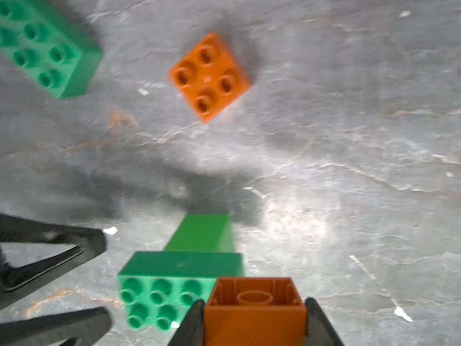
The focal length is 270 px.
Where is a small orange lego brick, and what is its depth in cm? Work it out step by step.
Location: (208, 76)
Edge pixels: (183, 95), (234, 59)
Span in the image = √((234 − 183)² + (95 − 59)²) = 62 px
Physical span ≈ 3.2 cm
Distance from the camera = focal length × physical span / span in the image = 270 × 3.2 / 62 = 13.9 cm
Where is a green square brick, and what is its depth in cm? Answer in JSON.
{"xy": [203, 233], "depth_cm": 16.5}
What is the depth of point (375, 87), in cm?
14.6
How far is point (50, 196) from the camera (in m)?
0.198
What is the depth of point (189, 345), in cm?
7.1
